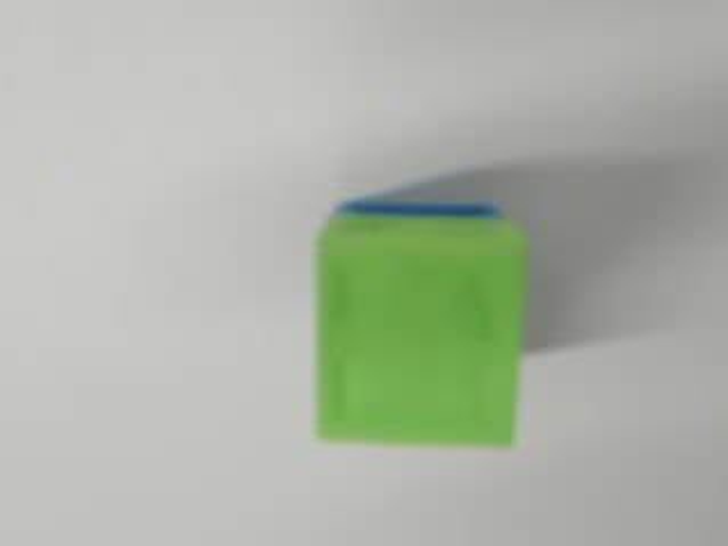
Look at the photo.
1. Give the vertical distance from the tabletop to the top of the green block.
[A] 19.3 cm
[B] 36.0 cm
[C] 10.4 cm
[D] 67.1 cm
C
